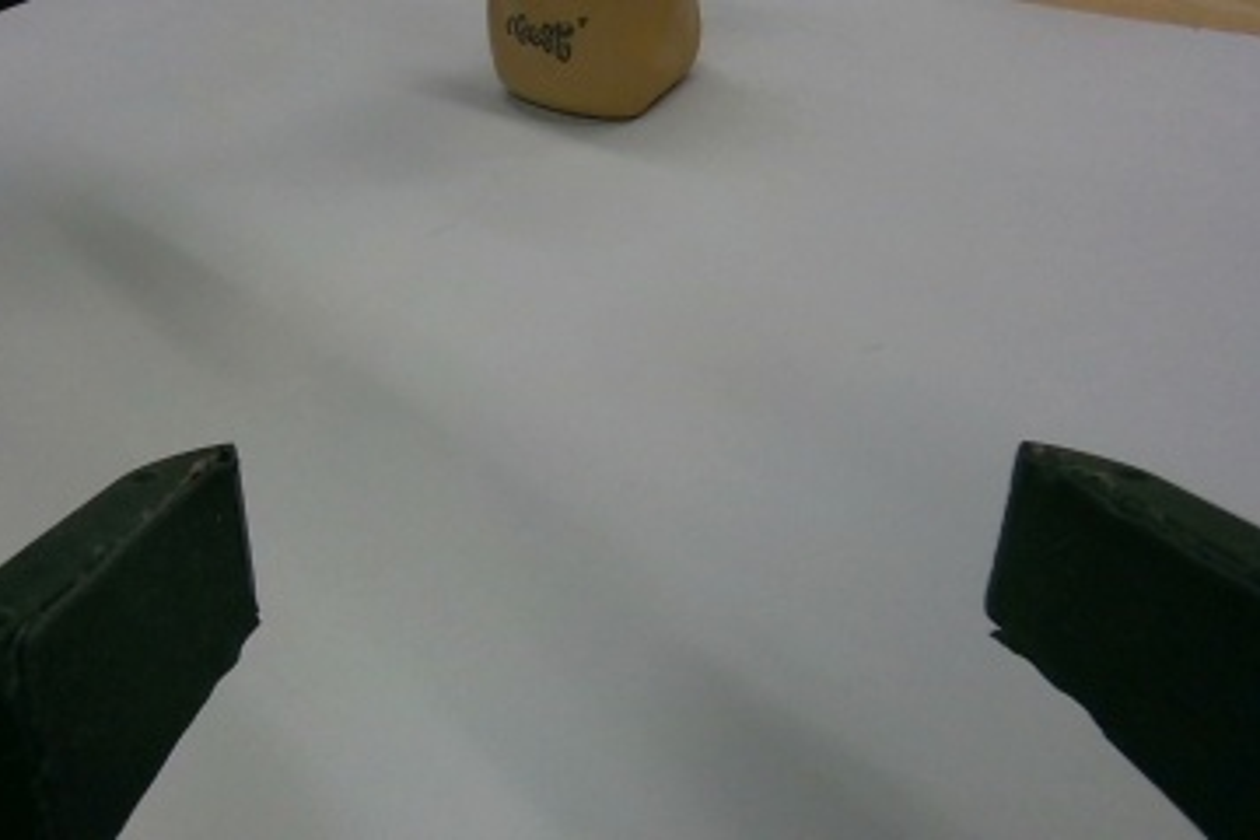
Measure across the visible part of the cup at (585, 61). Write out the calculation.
True span: about 7.8 cm
Endpoints: (495, 61), (694, 61)
Apparent span = 694 - 495 = 199 px
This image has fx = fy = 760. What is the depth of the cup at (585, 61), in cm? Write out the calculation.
Depth = focal length * true span / apparent span = 760 * 7.8 / 199 = 29.8 cm
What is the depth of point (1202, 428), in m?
0.168
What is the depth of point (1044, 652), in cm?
8.3
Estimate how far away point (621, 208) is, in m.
0.256
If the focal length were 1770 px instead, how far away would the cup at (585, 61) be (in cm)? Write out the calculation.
Depth = focal length * true span / apparent span = 1770 * 7.8 / 199 = 69.4 cm
